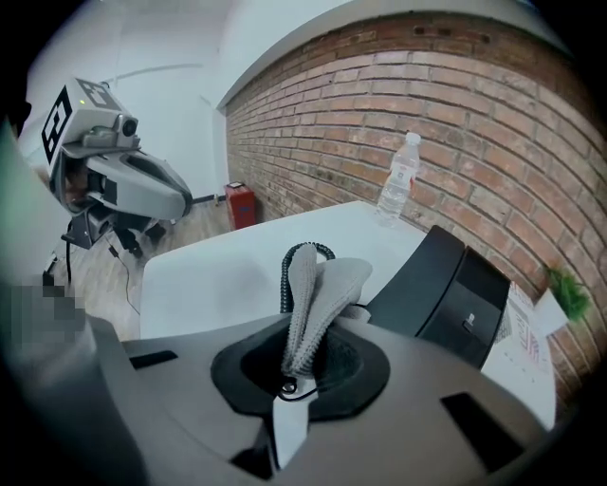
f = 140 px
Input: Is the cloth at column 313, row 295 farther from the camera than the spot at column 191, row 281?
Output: no
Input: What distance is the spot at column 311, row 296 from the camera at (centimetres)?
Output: 9.8 centimetres
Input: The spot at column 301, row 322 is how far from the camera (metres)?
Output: 0.079 metres
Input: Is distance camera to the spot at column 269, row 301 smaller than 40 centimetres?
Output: yes
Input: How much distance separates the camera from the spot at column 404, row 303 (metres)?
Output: 0.105 metres
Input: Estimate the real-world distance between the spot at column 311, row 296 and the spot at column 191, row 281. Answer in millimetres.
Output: 169 millimetres
